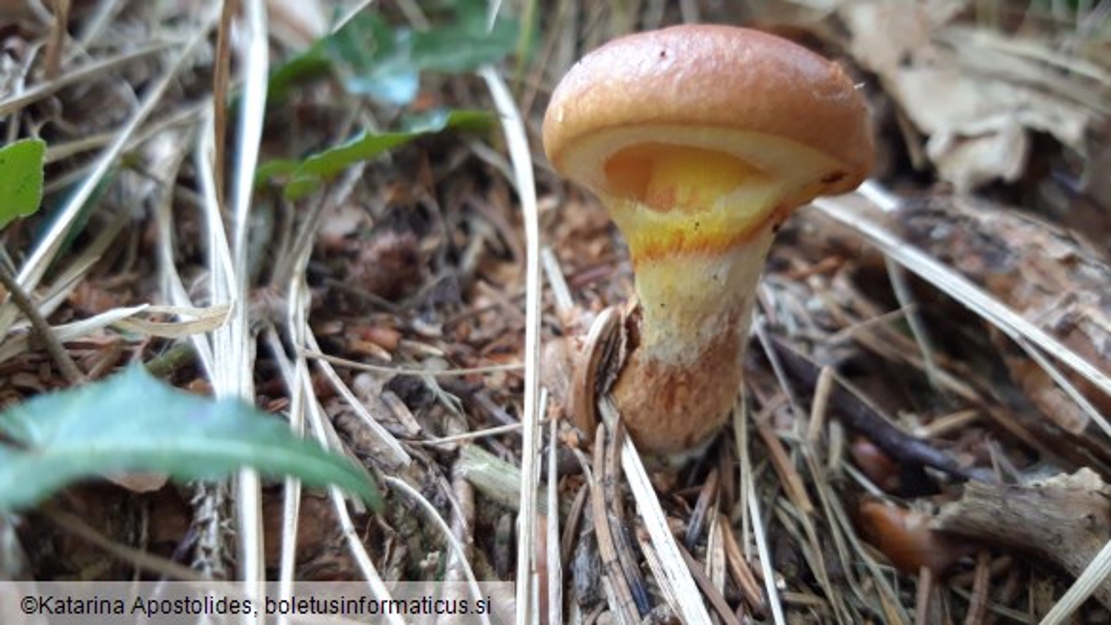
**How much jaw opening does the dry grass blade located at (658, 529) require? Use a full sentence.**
For the dry grass blade located at (658, 529), the width is 0.003 meters.

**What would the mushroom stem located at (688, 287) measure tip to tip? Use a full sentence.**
In real life, the mushroom stem located at (688, 287) is about 0.043 meters long.

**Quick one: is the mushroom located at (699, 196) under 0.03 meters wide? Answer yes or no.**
no

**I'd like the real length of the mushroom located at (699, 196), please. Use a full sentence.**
At full length, the mushroom located at (699, 196) measures close to 0.057 meters.

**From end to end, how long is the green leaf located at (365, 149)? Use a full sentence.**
Physically, the green leaf located at (365, 149) is about 0.042 meters in length.

